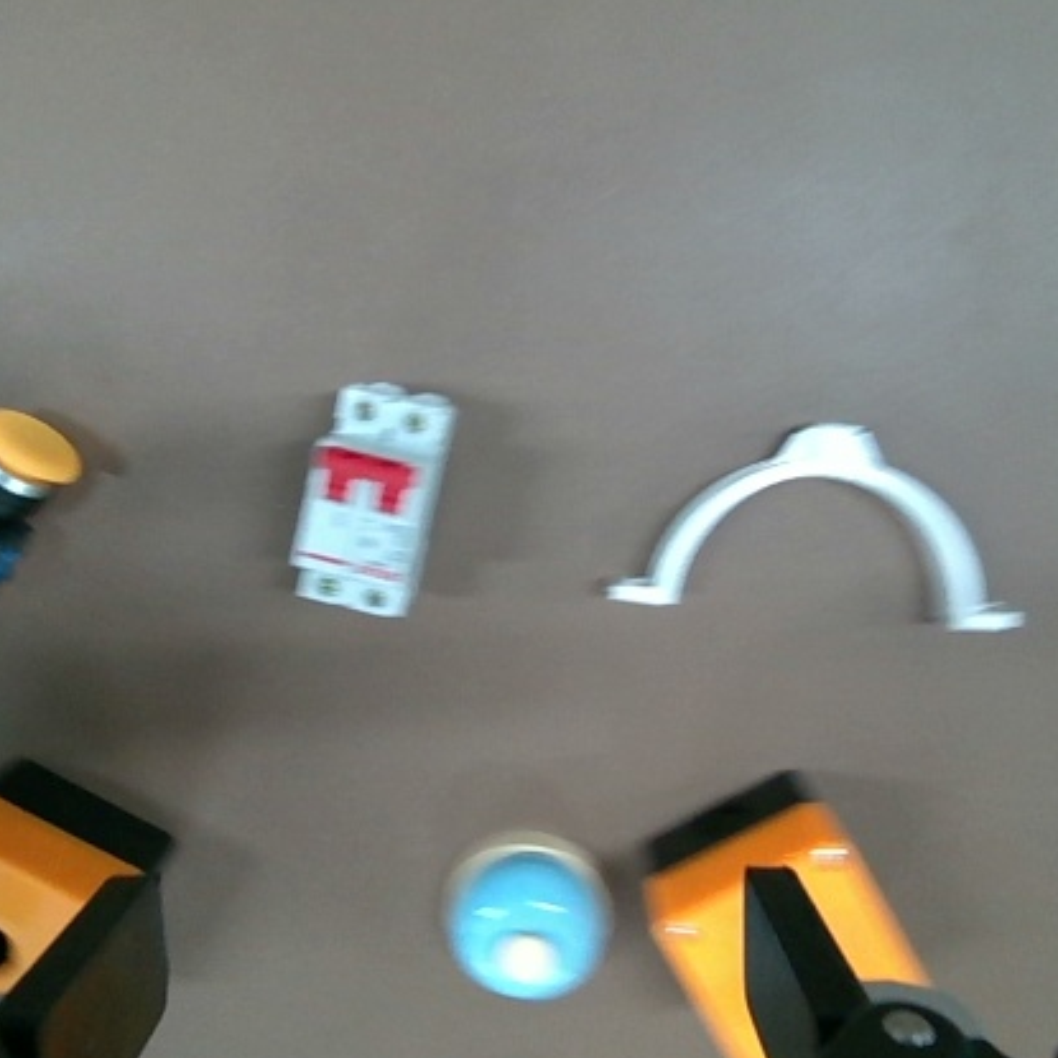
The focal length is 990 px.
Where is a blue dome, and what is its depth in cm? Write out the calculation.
Pixel: (526, 916)
Opposite edges: (519, 997), (535, 835)
Apparent size = √((535 - 519)² + (997 - 835)²) = 163 px
Physical size ≈ 6.1 cm
Depth = focal length · physical size / apparent size = 990 · 6.1 / 163 = 37.0 cm
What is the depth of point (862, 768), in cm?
40.2
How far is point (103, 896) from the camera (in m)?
0.14
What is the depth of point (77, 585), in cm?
39.7
